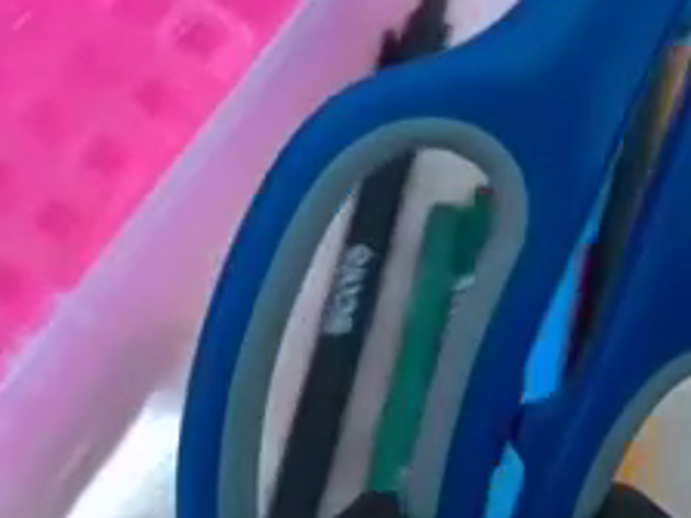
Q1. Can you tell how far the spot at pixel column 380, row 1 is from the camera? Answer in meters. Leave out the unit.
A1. 0.219

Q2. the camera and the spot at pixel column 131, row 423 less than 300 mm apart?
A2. yes

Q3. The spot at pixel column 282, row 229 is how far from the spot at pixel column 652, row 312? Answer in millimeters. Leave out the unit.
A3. 36

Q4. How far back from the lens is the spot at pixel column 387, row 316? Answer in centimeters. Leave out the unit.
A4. 20.2

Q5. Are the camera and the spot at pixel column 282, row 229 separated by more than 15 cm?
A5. no

